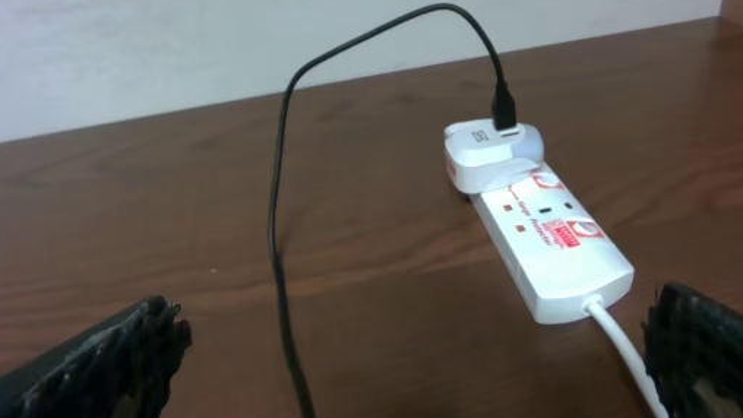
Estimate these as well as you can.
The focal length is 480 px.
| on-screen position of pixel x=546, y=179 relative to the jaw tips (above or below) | Above |
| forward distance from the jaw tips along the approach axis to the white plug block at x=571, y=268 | 153 millimeters |
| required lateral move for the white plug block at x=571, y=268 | Right |
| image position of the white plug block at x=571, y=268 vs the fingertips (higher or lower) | Higher |
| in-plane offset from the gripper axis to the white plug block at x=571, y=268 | 97 millimeters to the right / 99 millimeters down |
